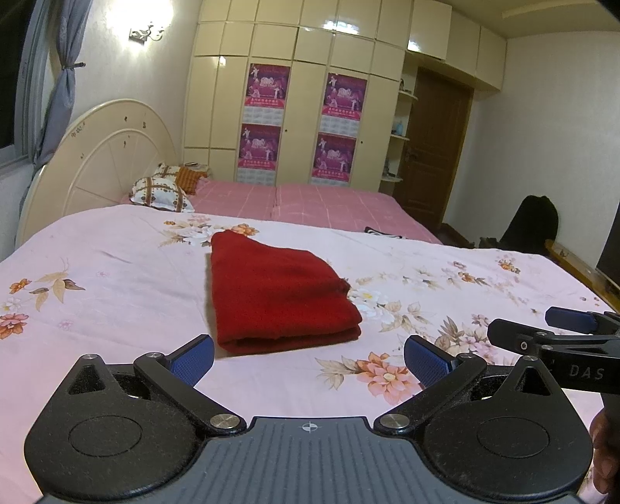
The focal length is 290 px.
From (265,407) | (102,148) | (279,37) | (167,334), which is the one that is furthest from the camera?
(279,37)

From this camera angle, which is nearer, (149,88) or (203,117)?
(149,88)

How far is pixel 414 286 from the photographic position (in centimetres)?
62.2

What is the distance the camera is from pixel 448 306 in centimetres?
57.0

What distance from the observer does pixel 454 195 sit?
3.371 meters

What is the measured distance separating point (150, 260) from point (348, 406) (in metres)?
0.466

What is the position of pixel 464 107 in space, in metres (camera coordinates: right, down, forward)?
(1.845, -2.063, 2.803)

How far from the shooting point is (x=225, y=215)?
5.333ft

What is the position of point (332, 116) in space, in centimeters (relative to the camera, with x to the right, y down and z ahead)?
(17.7, -152.9, 252.7)

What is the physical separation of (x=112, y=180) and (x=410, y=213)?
321.1 cm

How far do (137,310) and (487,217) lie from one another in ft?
10.802

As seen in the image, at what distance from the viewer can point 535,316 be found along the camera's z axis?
0.574 m

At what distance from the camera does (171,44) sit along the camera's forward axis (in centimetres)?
158.6

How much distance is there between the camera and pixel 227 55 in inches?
82.62

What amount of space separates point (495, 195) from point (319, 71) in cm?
220.9

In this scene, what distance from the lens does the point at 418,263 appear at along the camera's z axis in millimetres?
729

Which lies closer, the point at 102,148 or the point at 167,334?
the point at 167,334

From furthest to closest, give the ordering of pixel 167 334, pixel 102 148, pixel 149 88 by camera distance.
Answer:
pixel 149 88
pixel 102 148
pixel 167 334

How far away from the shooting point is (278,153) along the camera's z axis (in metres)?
2.669

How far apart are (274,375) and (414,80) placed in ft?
11.474

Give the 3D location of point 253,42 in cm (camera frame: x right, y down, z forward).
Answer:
(-57.6, -220.0, 206.3)

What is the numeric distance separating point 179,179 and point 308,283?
183.8 cm

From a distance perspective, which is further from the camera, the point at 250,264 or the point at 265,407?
the point at 250,264
